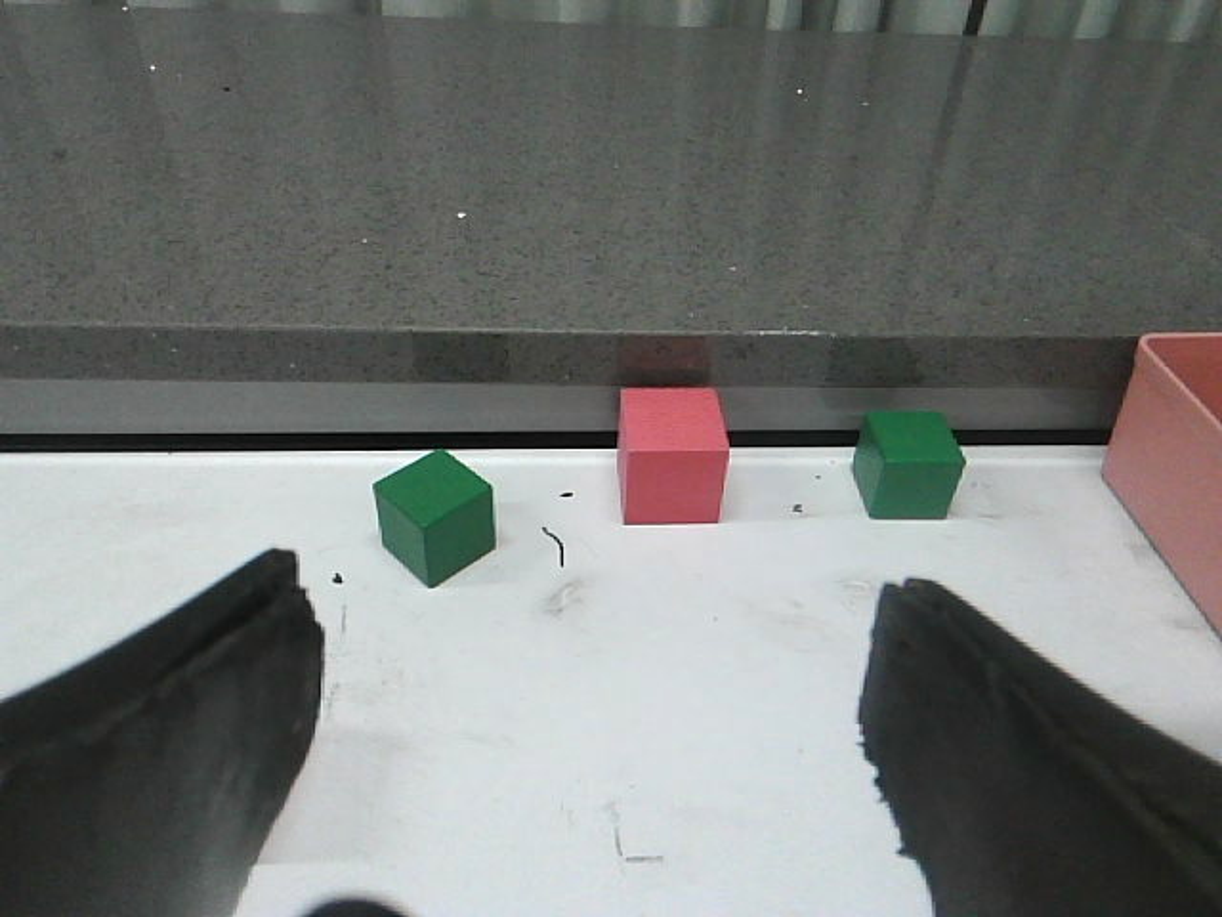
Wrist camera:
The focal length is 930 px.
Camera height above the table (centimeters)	40.4
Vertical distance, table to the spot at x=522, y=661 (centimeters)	0.0
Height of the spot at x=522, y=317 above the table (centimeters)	9.5
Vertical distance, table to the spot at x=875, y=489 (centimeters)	2.3
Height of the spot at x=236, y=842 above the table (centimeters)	31.3
